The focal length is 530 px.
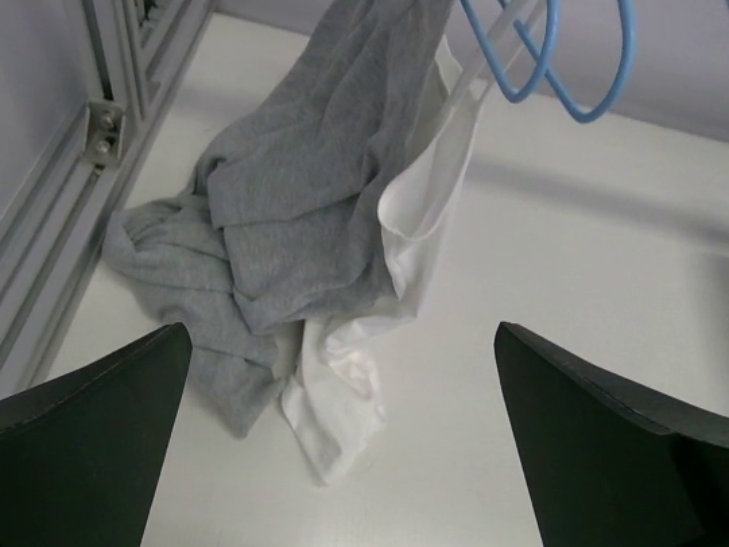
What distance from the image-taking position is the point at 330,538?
0.378 m

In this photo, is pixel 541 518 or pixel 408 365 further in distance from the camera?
pixel 408 365

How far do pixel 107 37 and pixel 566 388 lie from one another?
0.428m

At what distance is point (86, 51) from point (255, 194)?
0.180 meters

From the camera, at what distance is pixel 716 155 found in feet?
2.476

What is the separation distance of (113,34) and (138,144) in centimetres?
11.6

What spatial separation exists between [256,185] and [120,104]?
16.0 cm

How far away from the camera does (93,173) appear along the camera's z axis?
0.461 metres

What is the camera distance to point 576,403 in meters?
0.101

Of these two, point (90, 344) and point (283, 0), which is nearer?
point (90, 344)

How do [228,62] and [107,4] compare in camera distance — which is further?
[228,62]

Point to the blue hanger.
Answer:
(546, 50)

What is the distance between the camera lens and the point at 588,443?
96 mm

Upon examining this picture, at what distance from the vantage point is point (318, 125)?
1.327 feet

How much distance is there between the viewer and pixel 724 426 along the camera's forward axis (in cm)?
8.0

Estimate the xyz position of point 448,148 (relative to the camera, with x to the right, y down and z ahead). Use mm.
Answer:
(45, -67, 286)

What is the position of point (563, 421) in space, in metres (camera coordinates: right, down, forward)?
(0.040, 0.029, 0.106)

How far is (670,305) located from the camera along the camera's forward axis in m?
0.576
